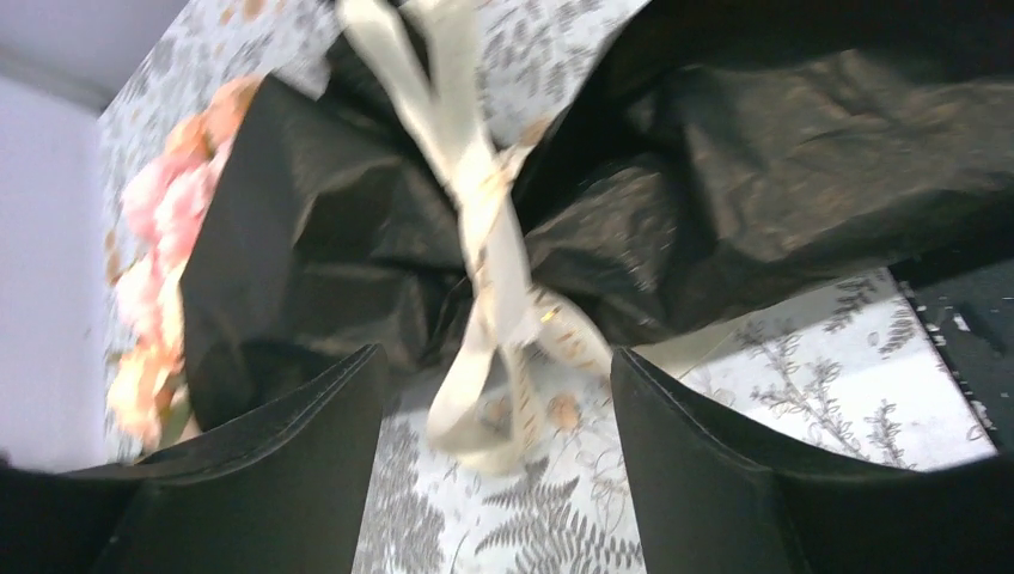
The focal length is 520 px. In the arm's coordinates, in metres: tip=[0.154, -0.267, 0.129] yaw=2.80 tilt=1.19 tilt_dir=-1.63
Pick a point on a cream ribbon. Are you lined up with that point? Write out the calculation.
Cream ribbon: pixel (523, 316)
Where the gripper would land if lowered vertically: (646, 378)
Offset right in the picture ≈ -0.027 m
Offset up in the picture ≈ 0.023 m
Picture right, in the arm's axes = (cos(yaw), sin(yaw)) = (cos(2.80), sin(2.80)) = (-0.942, 0.335)
Picture up, in the arm's axes = (-sin(yaw), cos(yaw)) = (-0.335, -0.942)
Move = offset right · picture right + offset up · picture up = -0.027 · (-0.942, 0.335) + 0.023 · (-0.335, -0.942) = (0.018, -0.031) m
New position = tip + move = (0.154, -0.267) + (0.018, -0.031) = (0.172, -0.298) m
Distance to move = √(0.018² + (-0.031)²) = 0.036 m
Lined up (within 0.02 m)? 0.036 ≥ 0.02, so no
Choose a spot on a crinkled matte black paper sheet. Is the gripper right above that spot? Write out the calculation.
Crinkled matte black paper sheet: pixel (776, 150)
Where the gripper would land if lowered vertically: (646, 378)
Offset right in the picture ≈ 0.072 m
Offset up in the picture ≈ 0.069 m
Picture right, in the arm's axes = (cos(yaw), sin(yaw)) = (cos(2.80), sin(2.80)) = (-0.942, 0.335)
Picture up, in the arm's axes = (-sin(yaw), cos(yaw)) = (-0.335, -0.942)
Move = offset right · picture right + offset up · picture up = 0.072 · (-0.942, 0.335) + 0.069 · (-0.335, -0.942) = (-0.091, -0.041) m
New position = tip + move = (0.154, -0.267) + (-0.091, -0.041) = (0.063, -0.308) m
Distance to move = √((-0.091)² + (-0.041)²) = 0.100 m
Lined up (within 0.02 m)? 0.100 ≥ 0.02, so no
